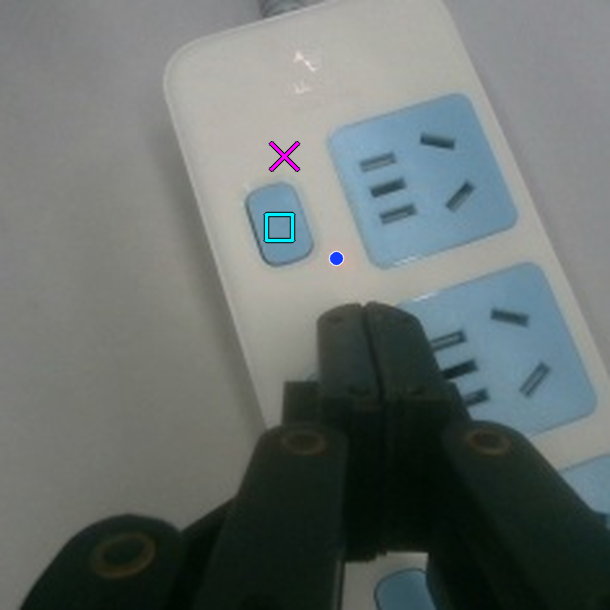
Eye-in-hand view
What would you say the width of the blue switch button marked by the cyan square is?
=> roughly 0.5 inches
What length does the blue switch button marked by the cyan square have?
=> roughly 0.7 inches
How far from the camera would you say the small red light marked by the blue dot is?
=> roughly 4.7 inches
